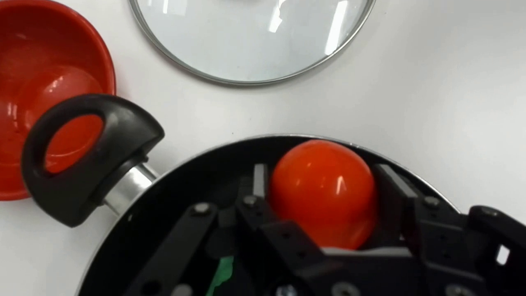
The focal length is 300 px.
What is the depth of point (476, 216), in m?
0.116
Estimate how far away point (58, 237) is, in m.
0.278
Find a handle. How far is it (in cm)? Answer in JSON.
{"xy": [100, 158], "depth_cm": 18.0}
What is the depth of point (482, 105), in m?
0.274
